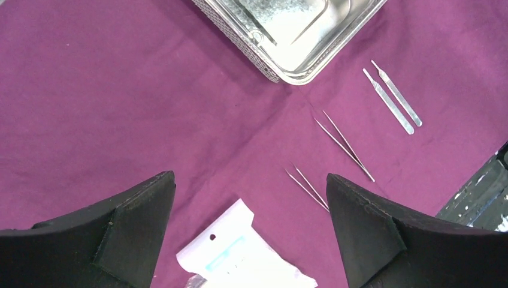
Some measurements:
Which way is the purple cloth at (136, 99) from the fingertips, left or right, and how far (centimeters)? Left: 14.0 cm.
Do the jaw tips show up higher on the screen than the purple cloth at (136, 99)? No.
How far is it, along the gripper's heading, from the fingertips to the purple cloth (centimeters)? 16.3 cm.
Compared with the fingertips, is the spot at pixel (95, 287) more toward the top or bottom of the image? Bottom.
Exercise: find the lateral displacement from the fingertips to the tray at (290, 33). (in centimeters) Right: 4.9 cm.
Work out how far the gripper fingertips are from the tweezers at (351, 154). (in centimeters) 26.3 cm.
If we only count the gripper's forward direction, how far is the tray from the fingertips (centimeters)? 24.1 cm.
